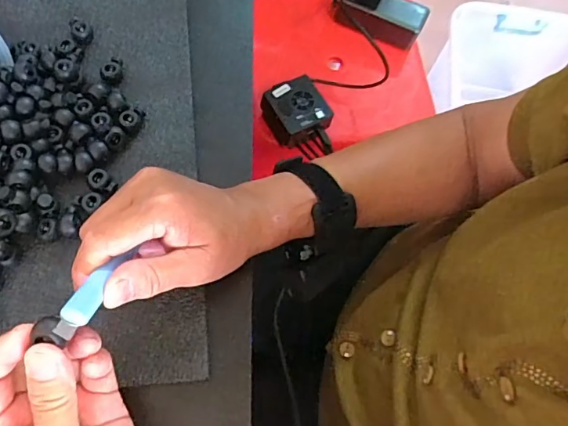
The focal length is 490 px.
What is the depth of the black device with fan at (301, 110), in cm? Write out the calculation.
Endpoints: (298, 76), (298, 148)
Real size ≈ 9.9 cm
Apparent size = 148 - 76 = 72 px
Depth = focal length * real size / apparent size = 490 * 9.9 / 72 = 67.4 cm
